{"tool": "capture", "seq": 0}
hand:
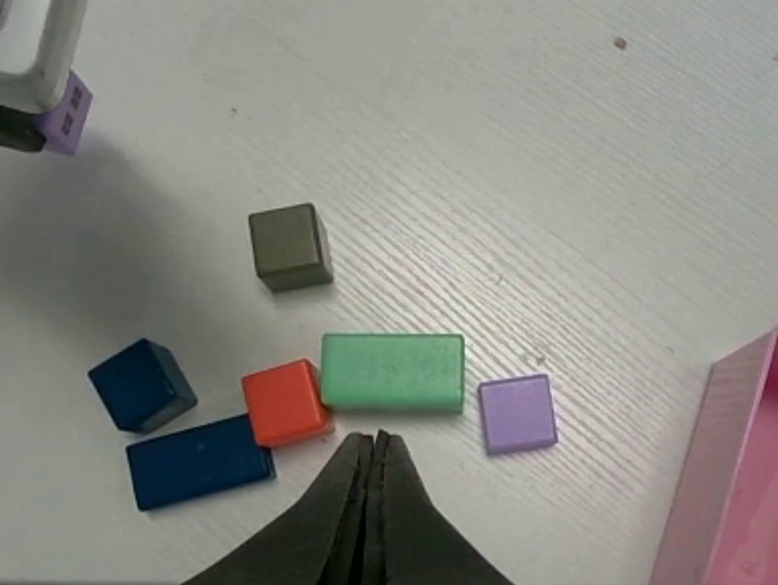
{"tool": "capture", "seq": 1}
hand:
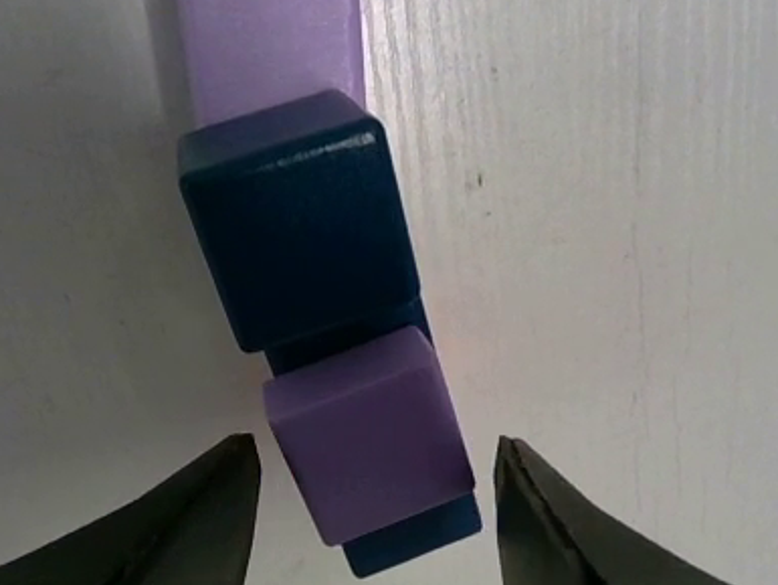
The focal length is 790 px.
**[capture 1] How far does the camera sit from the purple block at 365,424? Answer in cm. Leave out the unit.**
13.2

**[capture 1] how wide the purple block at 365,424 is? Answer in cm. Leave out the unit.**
2.9

